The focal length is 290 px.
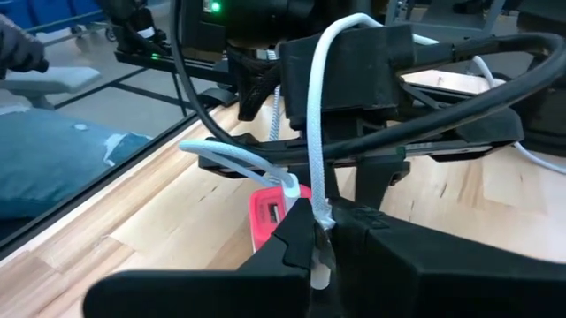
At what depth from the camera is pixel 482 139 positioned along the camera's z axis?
157 millimetres

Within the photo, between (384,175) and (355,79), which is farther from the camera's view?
(384,175)

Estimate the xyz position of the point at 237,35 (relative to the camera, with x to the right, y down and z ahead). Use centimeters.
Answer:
(-2.6, -7.2, 16.4)

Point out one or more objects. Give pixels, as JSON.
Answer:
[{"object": "white braided cable", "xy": [314, 132]}, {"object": "pink charger", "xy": [265, 216]}]

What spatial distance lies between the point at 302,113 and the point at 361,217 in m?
0.07

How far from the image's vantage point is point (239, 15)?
0.15 metres

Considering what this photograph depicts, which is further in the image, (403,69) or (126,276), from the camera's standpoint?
(403,69)

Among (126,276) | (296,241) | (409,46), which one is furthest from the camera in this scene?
(409,46)

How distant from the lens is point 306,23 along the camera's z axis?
16.0 cm

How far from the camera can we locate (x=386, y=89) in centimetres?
13.3

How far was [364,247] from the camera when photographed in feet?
0.21

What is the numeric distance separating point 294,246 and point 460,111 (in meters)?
0.07

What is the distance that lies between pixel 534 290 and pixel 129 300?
0.05m

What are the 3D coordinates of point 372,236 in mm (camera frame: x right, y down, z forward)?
(20, 17, 63)

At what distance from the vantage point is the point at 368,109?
13.5 centimetres

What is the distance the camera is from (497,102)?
9.5 cm

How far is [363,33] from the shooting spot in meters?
0.13
